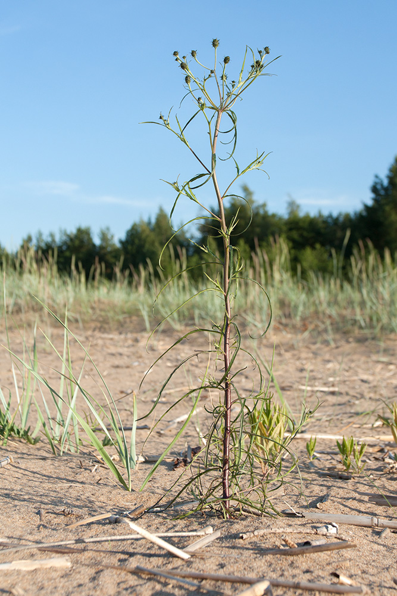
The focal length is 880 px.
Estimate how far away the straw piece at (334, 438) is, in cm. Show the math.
Opposite edges: (285, 435), (393, 438)
True size ≈ 14.6 cm
Apparent size = √((393 - 285)² + (438 - 435)²) = 108 px
Distance from the camera = focal length · true size / apparent size = 880 · 14.6 / 108 = 119.0 cm
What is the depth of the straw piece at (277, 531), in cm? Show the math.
Opposite edges: (238, 535), (315, 529)
True size ≈ 7.1 cm
Apparent size = √((315 - 238)² + (535 - 529)²) = 77 px
Distance from the camera = focal length · true size / apparent size = 880 · 7.1 / 77 = 81.1 cm
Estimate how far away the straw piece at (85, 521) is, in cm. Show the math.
Opposite edges: (65, 527), (111, 514)
True size ≈ 4.5 cm
Apparent size = √((111 - 65)² + (527 - 514)²) = 48 px
Distance from the camera = focal length · true size / apparent size = 880 · 4.5 / 48 = 82.5 cm
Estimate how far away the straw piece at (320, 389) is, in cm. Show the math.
Opposite edges: (298, 388), (338, 390)
True size ≈ 13.5 cm
Apparent size = √((338 - 298)² + (390 - 388)²) = 40 px
Distance from the camera = focal length · true size / apparent size = 880 · 13.5 / 40 = 297.0 cm
